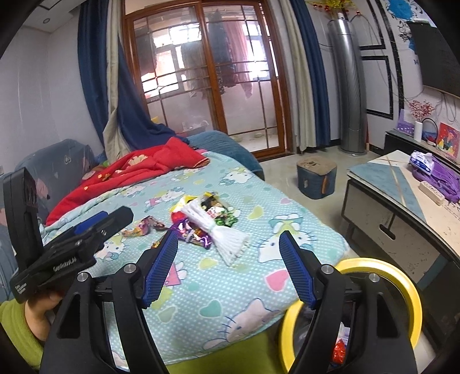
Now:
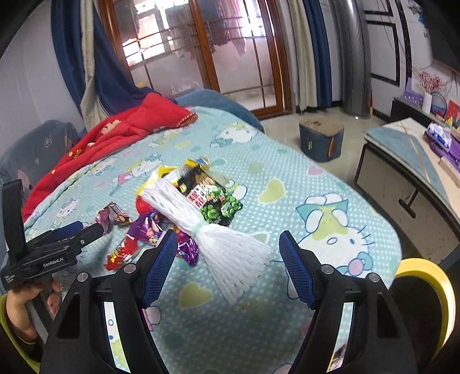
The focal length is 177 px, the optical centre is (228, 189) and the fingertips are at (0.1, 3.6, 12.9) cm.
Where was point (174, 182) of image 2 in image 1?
[198, 204]
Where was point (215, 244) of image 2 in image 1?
[221, 234]
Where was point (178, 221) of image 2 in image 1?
[202, 223]
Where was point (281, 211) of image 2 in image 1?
[260, 223]
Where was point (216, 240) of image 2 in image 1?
[222, 232]
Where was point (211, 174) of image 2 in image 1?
[220, 201]
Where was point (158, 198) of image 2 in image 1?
[191, 210]
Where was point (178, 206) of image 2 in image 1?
[202, 215]
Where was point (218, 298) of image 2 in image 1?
[221, 263]
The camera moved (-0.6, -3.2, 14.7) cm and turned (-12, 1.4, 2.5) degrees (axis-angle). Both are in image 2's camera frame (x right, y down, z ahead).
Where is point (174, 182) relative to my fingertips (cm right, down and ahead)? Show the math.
Same point in image 1: (198, 204)
Lens distortion: too large to triangulate
Depth by eye ≈ 23.4 cm
Right of the camera ≈ -7.4 cm
Down from the camera ≈ -0.9 cm
Offset = (right, down, depth) − fingertips = (-7.4, -0.9, 23.4) − (0.1, 3.6, 12.9) = (-7.5, -4.5, 10.5) cm
Would closing now pinch that exact spot? no
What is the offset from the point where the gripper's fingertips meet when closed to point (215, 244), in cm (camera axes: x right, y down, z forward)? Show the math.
Same point in image 1: (221, 234)
Lens distortion: small
Corrected for the turn = (221, 234) rotated by (12, -1.4, -2.5) degrees = (218, 196)
Shift in y = 196 − 244 = -48 px
Pixels from centre = 196 − 189 = 7 px
Depth = (focal length × move down − pixels from centre × move ahead) / shift = (177 × (-3.2) − 7 × 14.7) / (-48) = (-566.4 − 102.9) / (-48) = -669.3 / (-48) = 13.9 cm
Right of the camera ≈ -1.1 cm
Down from the camera ≈ 4.5 cm
Offset = (right, down, depth) − fingertips = (-1.1, 4.5, 13.9) − (0.1, 3.6, 12.9) = (-1.2, 0.9, 1.0) cm
Would closing now pinch that exact spot? maybe
